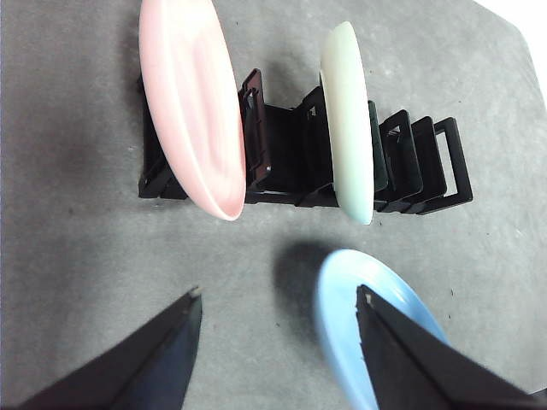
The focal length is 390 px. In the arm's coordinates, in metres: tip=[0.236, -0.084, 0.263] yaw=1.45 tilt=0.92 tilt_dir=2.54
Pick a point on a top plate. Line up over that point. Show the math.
Top plate: pixel (343, 74)
Spot straight below the gripper: (126, 350)
Offset right in the image ≈ 0.106 m
Offset up in the image ≈ 0.203 m
Image right, in the arm's axes = (cos(yaw), sin(yaw)) = (cos(1.45), sin(1.45)) = (0.121, 0.993)
Image up, in the arm's axes = (-sin(yaw), cos(yaw)) = (-0.993, 0.121)
Move = offset right * image right + offset up * image up = 0.106 * (0.121, 0.993) + 0.203 * (-0.993, 0.121) = (-0.189, 0.130) m
New position = tip + move = (0.236, -0.084) + (-0.189, 0.130) = (0.047, 0.046) m
Length of the move = sqrt((-0.189)^2 + 0.130^2) = 0.229 m
Lined up before the move (within 0.02 m)? 0.229 >= 0.02, so no
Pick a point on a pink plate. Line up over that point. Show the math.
Pink plate: pixel (191, 89)
Spot straight below the gripper: (126, 350)
Offset right in the image ≈ 0.000 m
Offset up in the image ≈ 0.184 m
Image right, in the arm's axes = (cos(yaw), sin(yaw)) = (cos(1.45), sin(1.45)) = (0.121, 0.993)
Image up, in the arm's axes = (-sin(yaw), cos(yaw)) = (-0.993, 0.121)
Move = offset right * image right + offset up * image up = 0.000 * (0.121, 0.993) + 0.184 * (-0.993, 0.121) = (-0.183, 0.022) m
New position = tip + move = (0.236, -0.084) + (-0.183, 0.022) = (0.053, -0.062) m
Length of the move = sqrt((-0.183)^2 + 0.022^2) = 0.184 m
Lined up before the move (within 0.02 m)? 0.184 >= 0.02, so no
